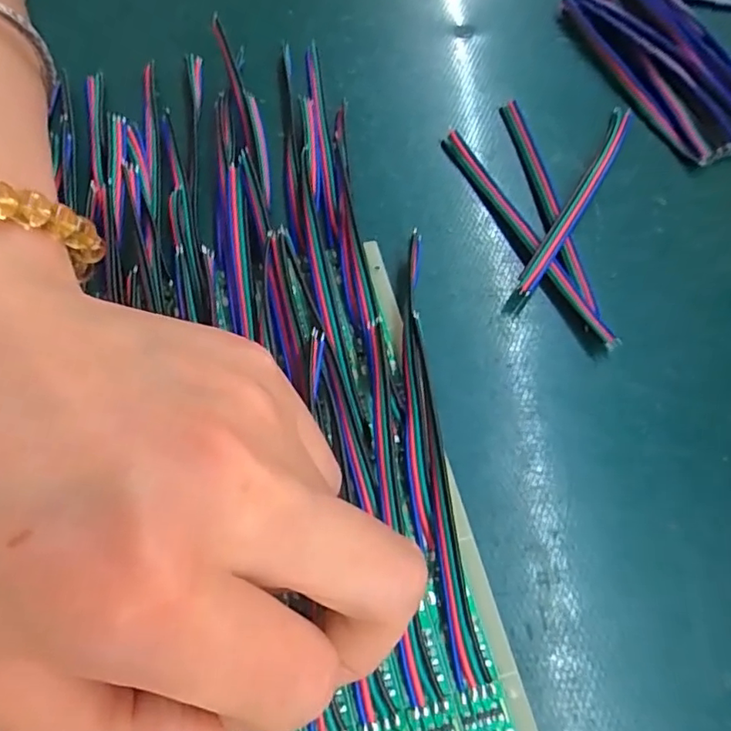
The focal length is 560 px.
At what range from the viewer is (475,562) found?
14.6cm

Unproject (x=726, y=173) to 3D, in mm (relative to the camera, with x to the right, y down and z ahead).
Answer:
(130, -69, 202)

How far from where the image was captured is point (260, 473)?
0.309ft

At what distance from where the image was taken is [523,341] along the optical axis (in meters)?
0.17

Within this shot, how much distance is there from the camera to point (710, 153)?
0.655ft

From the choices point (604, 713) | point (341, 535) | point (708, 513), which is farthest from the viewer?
point (708, 513)

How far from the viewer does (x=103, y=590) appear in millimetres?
76

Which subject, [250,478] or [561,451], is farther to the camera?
[561,451]

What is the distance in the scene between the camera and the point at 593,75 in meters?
0.22

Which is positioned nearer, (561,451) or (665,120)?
(561,451)

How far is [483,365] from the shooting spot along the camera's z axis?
0.17m

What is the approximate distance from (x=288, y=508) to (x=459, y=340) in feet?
0.31

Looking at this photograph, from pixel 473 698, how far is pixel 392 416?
0.238 ft

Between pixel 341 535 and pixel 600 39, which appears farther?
pixel 600 39

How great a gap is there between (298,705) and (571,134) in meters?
0.20

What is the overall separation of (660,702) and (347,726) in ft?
0.25

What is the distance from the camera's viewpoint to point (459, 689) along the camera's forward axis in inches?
5.30

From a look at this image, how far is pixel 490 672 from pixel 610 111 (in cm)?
19.4

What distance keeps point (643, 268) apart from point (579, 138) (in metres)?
0.06

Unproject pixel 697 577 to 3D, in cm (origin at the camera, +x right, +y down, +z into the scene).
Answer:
(8.8, 5.6, 14.8)

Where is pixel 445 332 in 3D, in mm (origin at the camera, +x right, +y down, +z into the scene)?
(25, -10, 175)

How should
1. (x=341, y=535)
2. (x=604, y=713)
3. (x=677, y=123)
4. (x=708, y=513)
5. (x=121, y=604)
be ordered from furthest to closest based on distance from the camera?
(x=677, y=123)
(x=708, y=513)
(x=604, y=713)
(x=341, y=535)
(x=121, y=604)

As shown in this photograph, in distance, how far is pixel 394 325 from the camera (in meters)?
0.17
